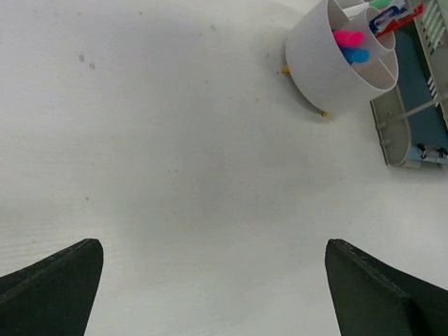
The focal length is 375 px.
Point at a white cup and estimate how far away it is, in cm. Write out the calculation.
Pixel: (325, 77)
Edge pixels: (311, 9), (370, 99)
Size in pixels = sqrt((370 - 311)^2 + (99 - 9)^2) = 108 px
Physical size ≈ 13.7 cm
Depth = focal length * physical size / size in pixels = 375 * 13.7 / 108 = 47.6 cm
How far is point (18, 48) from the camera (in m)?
0.32
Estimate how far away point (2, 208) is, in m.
0.28
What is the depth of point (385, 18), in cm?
42.7
